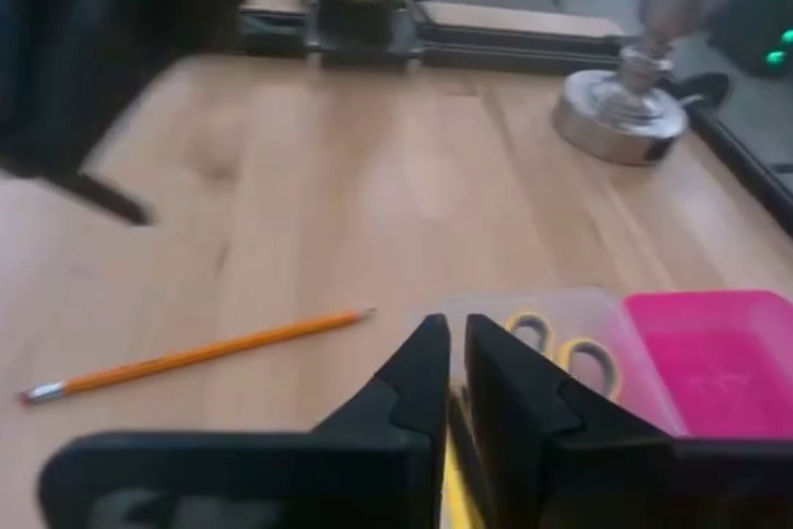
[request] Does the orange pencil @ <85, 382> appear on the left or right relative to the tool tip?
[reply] From what I can see, left.
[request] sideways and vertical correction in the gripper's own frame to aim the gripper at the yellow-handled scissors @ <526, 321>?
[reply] It's 5.9 centimetres right and 7.9 centimetres down.
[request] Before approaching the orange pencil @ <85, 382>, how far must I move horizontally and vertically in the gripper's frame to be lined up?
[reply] You'd move 18.2 centimetres left and 9.1 centimetres down.
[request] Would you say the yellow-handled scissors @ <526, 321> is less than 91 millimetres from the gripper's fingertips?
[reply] nope
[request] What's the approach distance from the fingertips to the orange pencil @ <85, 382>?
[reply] That'd be 11.5 centimetres.
